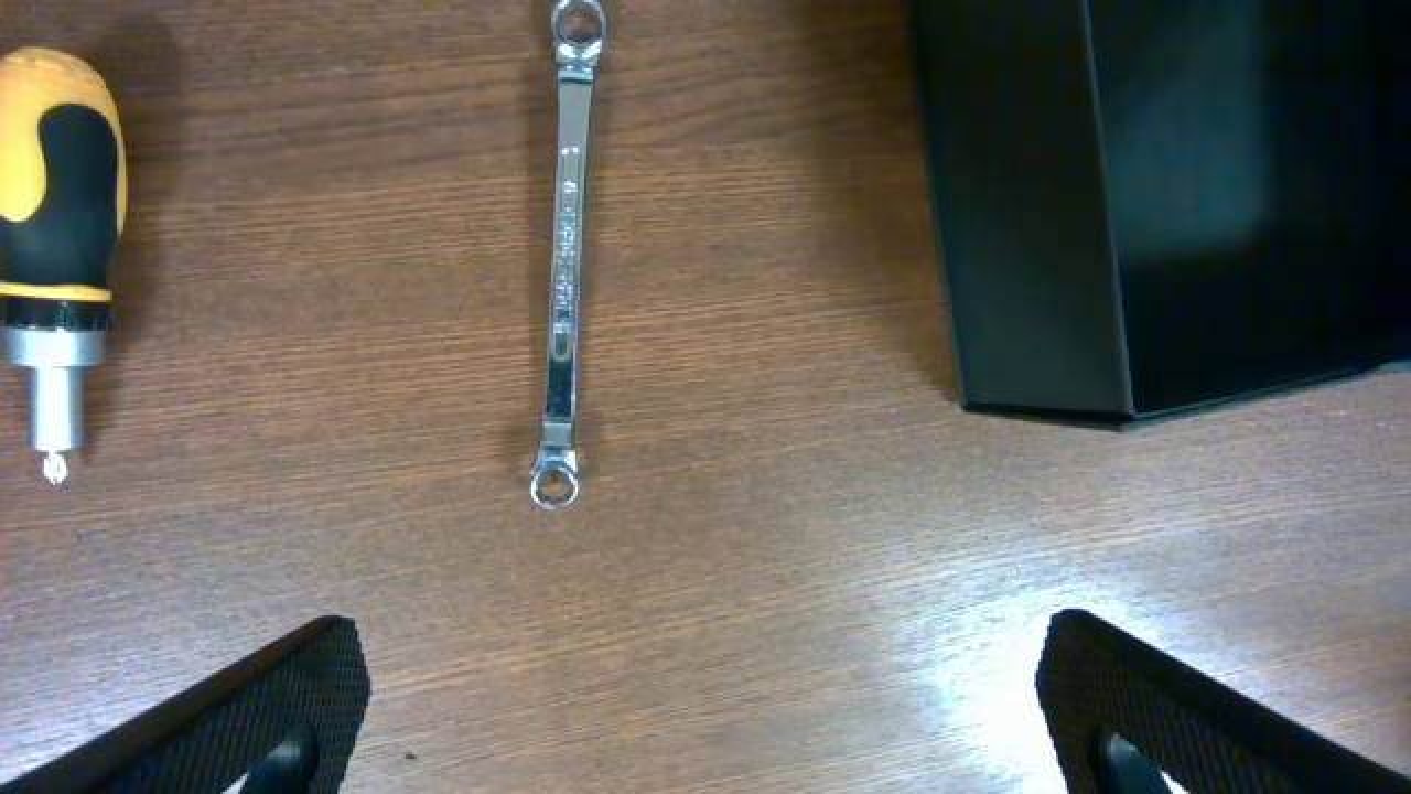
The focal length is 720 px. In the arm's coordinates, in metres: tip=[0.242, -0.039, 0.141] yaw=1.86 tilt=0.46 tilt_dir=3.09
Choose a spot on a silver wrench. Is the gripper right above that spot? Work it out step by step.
Silver wrench: pixel (561, 481)
Spot straight below the gripper: (633, 484)
Error right in the picture ≈ -0.025 m
Error up in the picture ≈ 0.001 m
Picture right, in the arm's axes = (cos(yaw), sin(yaw)) = (cos(1.86), sin(1.86)) = (-0.285, 0.958)
Picture up, in the arm's axes = (-sin(yaw), cos(yaw)) = (-0.958, -0.285)
Move = error right × picture right + error up × picture up = -0.025 × (-0.285, 0.958) + 0.001 × (-0.958, -0.285) = (0.006, -0.024) m
Goal = tip + move = (0.242, -0.039) + (0.006, -0.024) = (0.248, -0.063) m
Length of the move = √(0.006² + (-0.024)²) = 0.025 m
Lined up (within 0.02 m)? 0.025 ≥ 0.02, so no
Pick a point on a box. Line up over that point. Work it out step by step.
Box: pixel (1169, 135)
Spot straight below the gripper: (633, 484)
Error right in the picture ≈ 0.206 m
Error up in the picture ≈ 0.132 m
Picture right, in the arm's axes = (cos(yaw), sin(yaw)) = (cos(1.86), sin(1.86)) = (-0.285, 0.958)
Picture up, in the arm's axes = (-sin(yaw), cos(yaw)) = (-0.958, -0.285)
Move = error right × picture right + error up × picture up = 0.206 × (-0.285, 0.958) + 0.132 × (-0.958, -0.285) = (-0.185, 0.160) m
Goal = tip + move = (0.242, -0.039) + (-0.185, 0.160) = (0.057, 0.121) m
Length of the move = √((-0.185)² + 0.160²) = 0.245 m
Lined up to begin with (within 0.02 m)? 0.245 ≥ 0.02, so no
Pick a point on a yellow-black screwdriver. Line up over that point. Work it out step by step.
Yellow-black screwdriver: pixel (60, 133)
Spot straight below the gripper: (633, 484)
Error right in the picture ≈ -0.155 m
Error up in the picture ≈ 0.100 m
Picture right, in the arm's axes = (cos(yaw), sin(yaw)) = (cos(1.86), sin(1.86)) = (-0.285, 0.958)
Picture up, in the arm's axes = (-sin(yaw), cos(yaw)) = (-0.958, -0.285)
Move = error right × picture right + error up × picture up = -0.155 × (-0.285, 0.958) + 0.100 × (-0.958, -0.285) = (-0.052, -0.177) m
Goal = tip + move = (0.242, -0.039) + (-0.052, -0.177) = (0.190, -0.216) m
Length of the move = √((-0.052)² + (-0.177)²) = 0.184 m
Lined up to begin with (within 0.02 m)? 0.184 ≥ 0.02, so no
